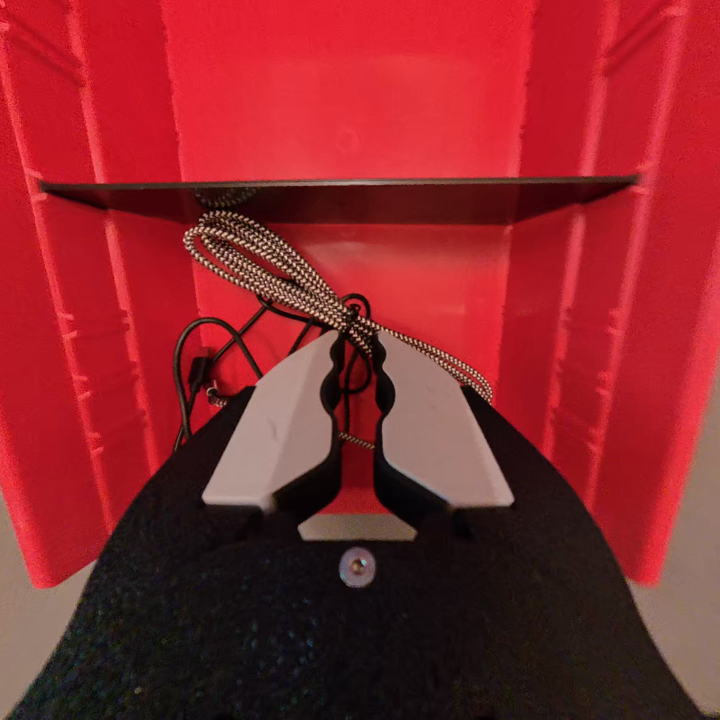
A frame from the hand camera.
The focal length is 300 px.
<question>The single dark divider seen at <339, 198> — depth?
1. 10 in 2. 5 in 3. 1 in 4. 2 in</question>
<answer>2. 5 in</answer>
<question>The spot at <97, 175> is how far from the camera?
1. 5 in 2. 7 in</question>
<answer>1. 5 in</answer>
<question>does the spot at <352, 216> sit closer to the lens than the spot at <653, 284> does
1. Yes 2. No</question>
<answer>2. No</answer>
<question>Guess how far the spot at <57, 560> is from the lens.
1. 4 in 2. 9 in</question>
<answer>1. 4 in</answer>
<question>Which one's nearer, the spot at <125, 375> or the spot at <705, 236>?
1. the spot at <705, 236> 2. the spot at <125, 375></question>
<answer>1. the spot at <705, 236></answer>
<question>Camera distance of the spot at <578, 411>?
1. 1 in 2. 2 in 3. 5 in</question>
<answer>3. 5 in</answer>
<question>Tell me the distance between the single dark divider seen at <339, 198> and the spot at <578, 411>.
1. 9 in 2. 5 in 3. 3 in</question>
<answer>2. 5 in</answer>
